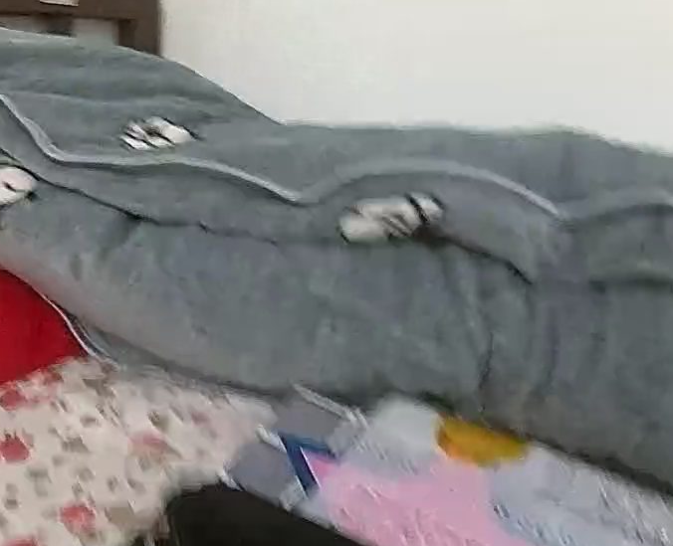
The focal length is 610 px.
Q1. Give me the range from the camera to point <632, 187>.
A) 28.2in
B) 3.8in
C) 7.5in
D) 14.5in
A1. D) 14.5in

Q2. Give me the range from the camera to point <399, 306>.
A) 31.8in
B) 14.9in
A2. B) 14.9in

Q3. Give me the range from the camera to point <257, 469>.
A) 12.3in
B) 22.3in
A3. A) 12.3in

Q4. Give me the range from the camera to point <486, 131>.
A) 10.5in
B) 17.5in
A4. B) 17.5in

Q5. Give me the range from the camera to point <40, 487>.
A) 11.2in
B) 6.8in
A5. A) 11.2in

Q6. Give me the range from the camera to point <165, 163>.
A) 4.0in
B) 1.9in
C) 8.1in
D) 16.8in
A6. D) 16.8in

